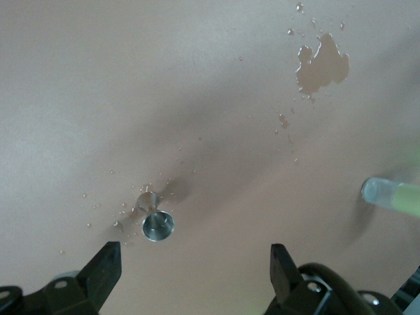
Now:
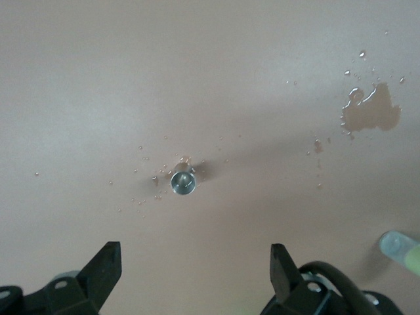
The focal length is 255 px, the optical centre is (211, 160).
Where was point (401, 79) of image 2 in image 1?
[341, 25]
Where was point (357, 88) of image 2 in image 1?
[303, 47]
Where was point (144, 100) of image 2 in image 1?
[66, 136]
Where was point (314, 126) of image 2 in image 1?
[273, 101]
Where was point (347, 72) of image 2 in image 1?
[289, 31]
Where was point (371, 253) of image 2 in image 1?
[357, 205]
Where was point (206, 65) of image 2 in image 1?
[131, 66]
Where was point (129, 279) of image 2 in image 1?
out of view
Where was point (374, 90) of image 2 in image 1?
[320, 43]
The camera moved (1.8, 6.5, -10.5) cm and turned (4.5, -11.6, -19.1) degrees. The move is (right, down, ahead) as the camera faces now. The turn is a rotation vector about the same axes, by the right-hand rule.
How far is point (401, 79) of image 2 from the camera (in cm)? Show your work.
In image 1: (341, 25)
Lens distortion: small
Without the rotation = (341, 25) rotated by (-4.5, 11.6, 19.1) degrees = (449, 95)
Disparity in x = 449 - 401 = 48 px
Pixels from centre = 449 - 211 = 238 px
Depth = (focal length · move right - pixels from centre · move ahead) / disparity = (255 · 1.8 - 238 · (-10.5)) / 48 = (459 - (-2499)) / 48 = 2958 / 48 = 61.6 cm
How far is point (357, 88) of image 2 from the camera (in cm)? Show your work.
In image 1: (303, 47)
Lens distortion: small
Without the rotation = (303, 47) rotated by (-4.5, 11.6, 19.1) degrees = (395, 106)
Disparity in x = 395 - 357 = 38 px
Pixels from centre = 395 - 211 = 184 px
Depth = (focal length · move right - pixels from centre · move ahead) / disparity = (255 · 1.8 - 184 · (-10.5)) / 38 = (459 - (-1932)) / 38 = 2391 / 38 = 62.9 cm
